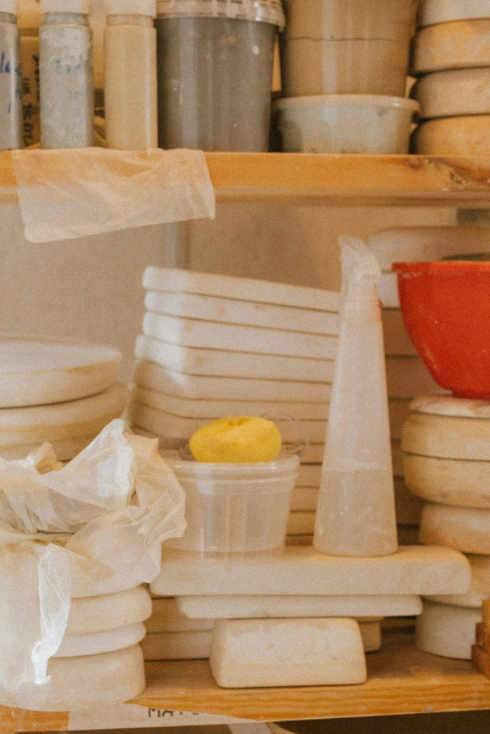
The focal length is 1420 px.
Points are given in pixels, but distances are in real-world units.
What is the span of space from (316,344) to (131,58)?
41cm

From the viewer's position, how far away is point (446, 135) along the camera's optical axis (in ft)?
5.44

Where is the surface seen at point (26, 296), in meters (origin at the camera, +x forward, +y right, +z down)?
(2.26, -0.34, -0.11)

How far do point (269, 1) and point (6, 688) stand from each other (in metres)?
0.80

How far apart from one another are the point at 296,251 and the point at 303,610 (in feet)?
2.87

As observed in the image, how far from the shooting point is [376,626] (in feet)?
5.65

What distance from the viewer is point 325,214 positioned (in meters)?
2.34

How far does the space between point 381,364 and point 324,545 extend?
223 mm

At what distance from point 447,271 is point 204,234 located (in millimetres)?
732

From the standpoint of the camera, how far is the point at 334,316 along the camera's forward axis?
68.2 inches

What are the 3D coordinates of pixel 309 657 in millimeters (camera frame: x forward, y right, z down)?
(1568, 72, 323)

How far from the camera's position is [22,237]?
2237 millimetres

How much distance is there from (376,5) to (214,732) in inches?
36.7

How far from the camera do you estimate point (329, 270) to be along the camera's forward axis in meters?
2.35

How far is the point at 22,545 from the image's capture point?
147 cm

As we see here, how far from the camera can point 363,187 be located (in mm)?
1565

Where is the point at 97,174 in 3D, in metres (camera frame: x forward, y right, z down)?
(1.51, -0.15, -0.20)

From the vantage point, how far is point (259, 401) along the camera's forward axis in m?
1.73
